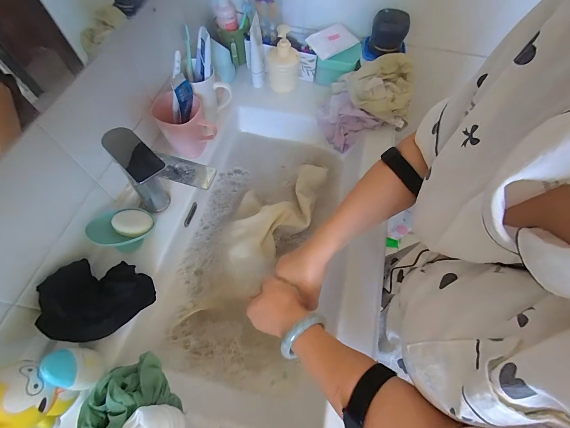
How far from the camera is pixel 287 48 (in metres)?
0.610

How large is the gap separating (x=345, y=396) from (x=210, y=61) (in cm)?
57.9

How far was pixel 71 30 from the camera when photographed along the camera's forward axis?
0.868 m

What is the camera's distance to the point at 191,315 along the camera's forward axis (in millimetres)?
513

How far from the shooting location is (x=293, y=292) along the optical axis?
38.9cm

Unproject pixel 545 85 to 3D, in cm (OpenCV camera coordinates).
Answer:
(18.6, -9.2, 19.9)

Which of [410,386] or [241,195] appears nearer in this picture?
[410,386]

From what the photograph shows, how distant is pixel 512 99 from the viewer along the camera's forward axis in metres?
0.218

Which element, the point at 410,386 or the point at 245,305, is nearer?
the point at 410,386

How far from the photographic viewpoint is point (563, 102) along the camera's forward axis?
0.189 metres

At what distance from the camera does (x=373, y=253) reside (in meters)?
0.478

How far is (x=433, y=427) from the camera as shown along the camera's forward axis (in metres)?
0.245

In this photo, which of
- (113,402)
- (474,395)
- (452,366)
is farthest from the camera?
(113,402)

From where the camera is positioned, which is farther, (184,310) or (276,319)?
(184,310)

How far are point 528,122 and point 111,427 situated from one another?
20.72 inches

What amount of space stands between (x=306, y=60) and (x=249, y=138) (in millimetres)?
232

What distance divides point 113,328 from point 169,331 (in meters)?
0.111

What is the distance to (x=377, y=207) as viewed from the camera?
0.382 m

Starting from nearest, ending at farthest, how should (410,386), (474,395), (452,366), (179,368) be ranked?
(474,395) → (452,366) → (410,386) → (179,368)

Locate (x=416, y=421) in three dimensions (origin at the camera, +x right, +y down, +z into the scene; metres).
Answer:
(0.119, 0.188, 0.252)

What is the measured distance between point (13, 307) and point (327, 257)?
428mm

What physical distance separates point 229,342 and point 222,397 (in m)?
0.083

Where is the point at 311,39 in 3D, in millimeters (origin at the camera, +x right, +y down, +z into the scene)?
(61, -399, 634)
